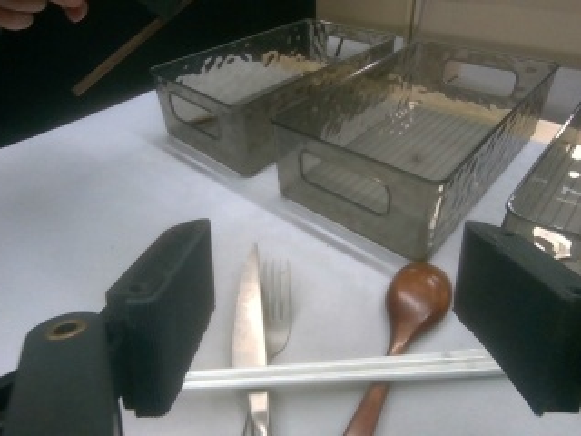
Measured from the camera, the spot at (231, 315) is 27.4 cm away.
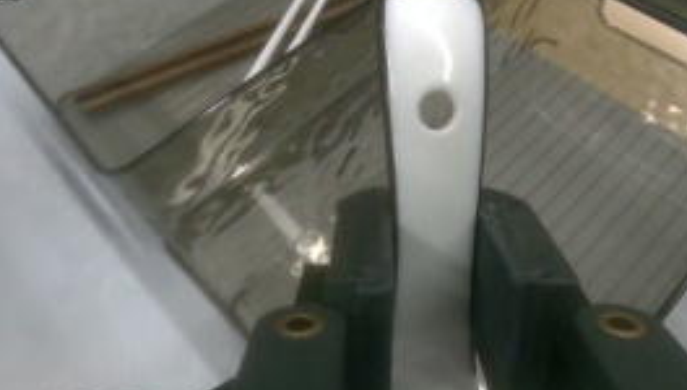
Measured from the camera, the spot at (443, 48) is 7.3 cm away.
